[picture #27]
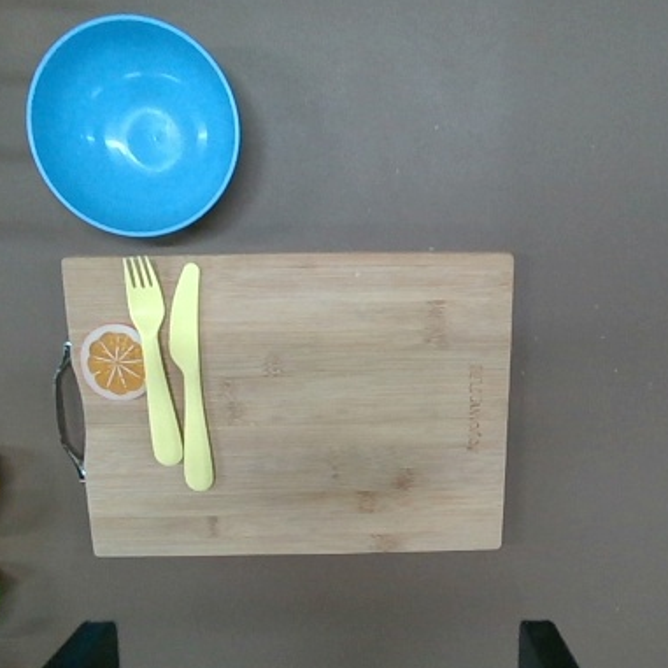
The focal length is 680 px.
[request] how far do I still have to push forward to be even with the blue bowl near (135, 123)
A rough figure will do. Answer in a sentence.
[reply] Counting only the direction the gripper points, the blue bowl near (135, 123) is ahead of the jaw tips by 13 inches.
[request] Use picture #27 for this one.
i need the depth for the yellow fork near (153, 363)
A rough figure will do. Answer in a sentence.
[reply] From the lens, the yellow fork near (153, 363) is about 20 inches away.
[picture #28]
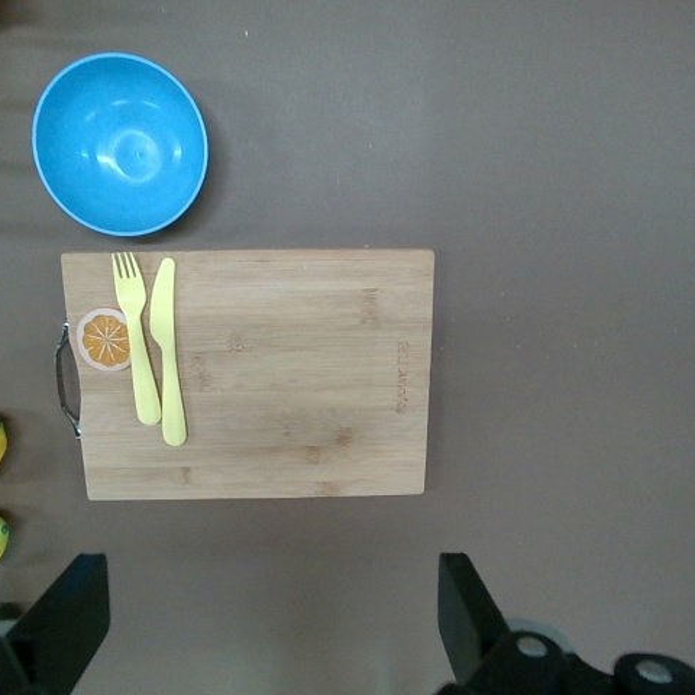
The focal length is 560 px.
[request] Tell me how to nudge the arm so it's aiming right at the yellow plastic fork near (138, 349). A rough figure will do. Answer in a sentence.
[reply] Before approaching the yellow plastic fork near (138, 349), the arm must first move 6 inches left and 1 inch up.
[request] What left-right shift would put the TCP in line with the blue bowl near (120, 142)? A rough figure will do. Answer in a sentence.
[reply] The left/right displacement of the blue bowl near (120, 142) relative to the tool tip is 6 inches left.
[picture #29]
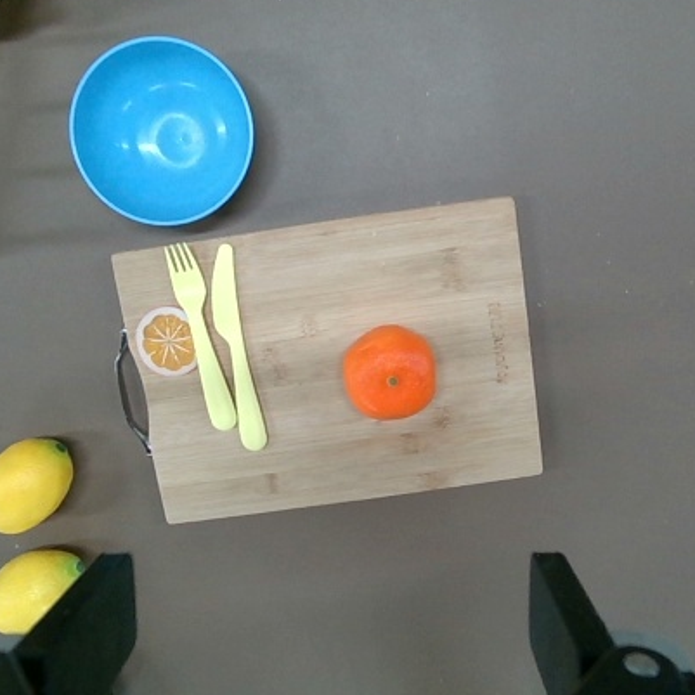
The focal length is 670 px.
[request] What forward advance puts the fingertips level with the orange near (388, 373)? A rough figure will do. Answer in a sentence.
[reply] Looking down the gripper's axis, the fingertips are behind the orange near (388, 373) by 13 inches.
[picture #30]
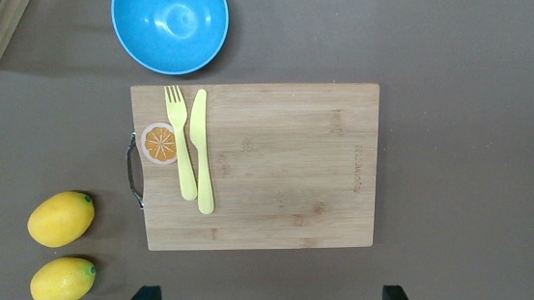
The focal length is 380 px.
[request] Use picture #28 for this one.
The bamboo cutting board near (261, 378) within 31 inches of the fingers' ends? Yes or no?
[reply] Yes
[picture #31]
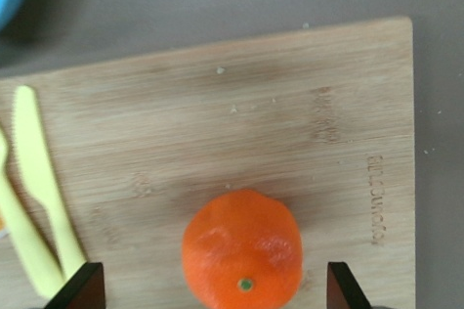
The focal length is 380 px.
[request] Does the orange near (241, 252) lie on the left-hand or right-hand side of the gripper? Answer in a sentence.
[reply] To bring the tool in line with the orange near (241, 252), nudge it right.
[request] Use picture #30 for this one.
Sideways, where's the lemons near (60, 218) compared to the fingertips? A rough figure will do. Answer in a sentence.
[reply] The TCP must translate sideways to align with the lemons near (60, 218), by 12 inches left.
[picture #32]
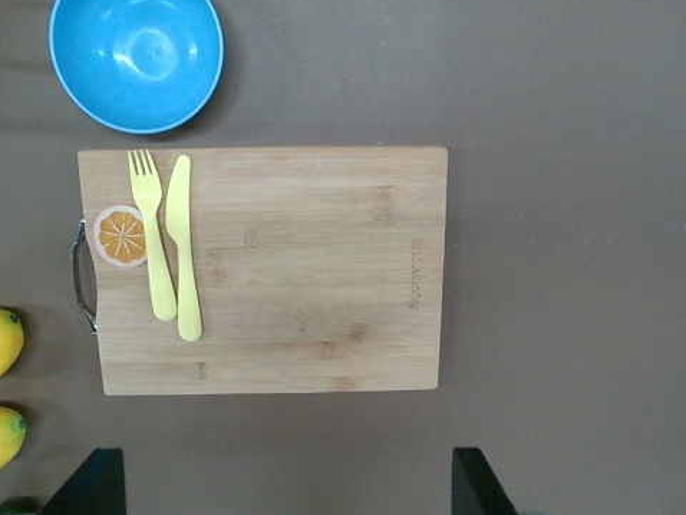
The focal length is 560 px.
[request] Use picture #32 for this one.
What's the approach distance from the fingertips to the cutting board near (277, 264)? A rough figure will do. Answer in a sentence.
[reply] Along the tool axis, the cutting board near (277, 264) sits beyond the tool tip by 14 inches.
